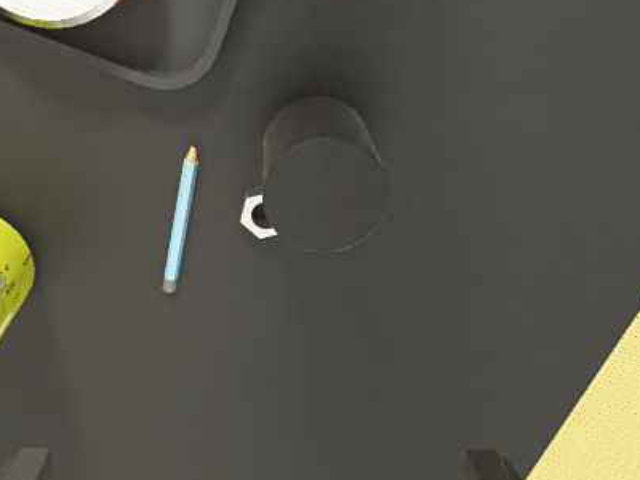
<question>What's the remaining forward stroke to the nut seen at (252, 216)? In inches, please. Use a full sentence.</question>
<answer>Counting only the direction the gripper points, the nut seen at (252, 216) is ahead of the jaw tips by 8.0 in.</answer>
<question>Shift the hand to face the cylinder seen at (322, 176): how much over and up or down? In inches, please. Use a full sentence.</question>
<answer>Before approaching the cylinder seen at (322, 176), the arm must first move 1.1 in right and 0.5 in up.</answer>
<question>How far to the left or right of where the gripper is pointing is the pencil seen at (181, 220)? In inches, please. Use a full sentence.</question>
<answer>Relative to the jaws, the side-to-side position of the pencil seen at (181, 220) is 1.7 in left.</answer>
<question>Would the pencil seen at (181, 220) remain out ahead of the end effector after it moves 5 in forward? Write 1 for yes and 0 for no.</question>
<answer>1</answer>
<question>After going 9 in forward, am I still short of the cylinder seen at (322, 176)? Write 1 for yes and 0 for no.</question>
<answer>0</answer>
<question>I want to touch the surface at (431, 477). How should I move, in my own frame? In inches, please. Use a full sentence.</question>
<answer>Getting the fingertips onto the surface at (431, 477) requires moving 4.9 in right, 9.8 in down and 8.6 in forward.</answer>
